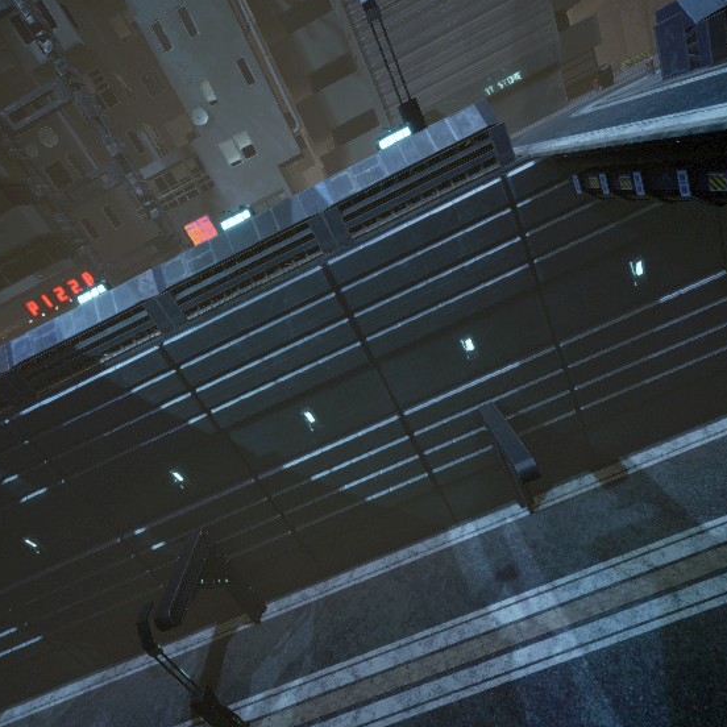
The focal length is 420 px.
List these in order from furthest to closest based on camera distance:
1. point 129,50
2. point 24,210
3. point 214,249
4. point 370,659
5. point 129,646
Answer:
point 129,50 → point 24,210 → point 129,646 → point 370,659 → point 214,249

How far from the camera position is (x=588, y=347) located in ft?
47.8

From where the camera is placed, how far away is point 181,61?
68.8 ft

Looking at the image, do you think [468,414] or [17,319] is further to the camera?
[17,319]

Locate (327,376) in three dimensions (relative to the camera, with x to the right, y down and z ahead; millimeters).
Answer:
(-1228, 401, 14470)

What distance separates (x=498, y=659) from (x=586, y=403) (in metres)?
8.90

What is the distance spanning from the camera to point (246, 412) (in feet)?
48.8

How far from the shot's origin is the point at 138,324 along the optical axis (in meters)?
14.1

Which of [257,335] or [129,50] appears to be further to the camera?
[129,50]

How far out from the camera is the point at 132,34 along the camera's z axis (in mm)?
24071

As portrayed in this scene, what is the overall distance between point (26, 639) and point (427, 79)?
1236 inches

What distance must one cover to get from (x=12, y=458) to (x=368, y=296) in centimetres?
1374

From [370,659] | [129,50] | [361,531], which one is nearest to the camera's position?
[370,659]

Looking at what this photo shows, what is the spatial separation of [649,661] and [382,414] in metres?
9.92

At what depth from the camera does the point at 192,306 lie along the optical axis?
13720mm

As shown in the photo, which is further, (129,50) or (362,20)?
(129,50)

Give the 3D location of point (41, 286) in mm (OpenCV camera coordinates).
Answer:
(-18174, -4399, 23845)

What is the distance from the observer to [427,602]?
605 inches

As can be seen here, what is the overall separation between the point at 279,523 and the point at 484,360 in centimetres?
1010

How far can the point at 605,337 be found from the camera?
14.5 meters

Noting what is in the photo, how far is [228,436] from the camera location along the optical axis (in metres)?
15.6

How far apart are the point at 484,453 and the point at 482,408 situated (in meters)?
2.11

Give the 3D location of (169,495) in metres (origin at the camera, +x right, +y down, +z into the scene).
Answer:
(-7.37, 5.00, 16.32)
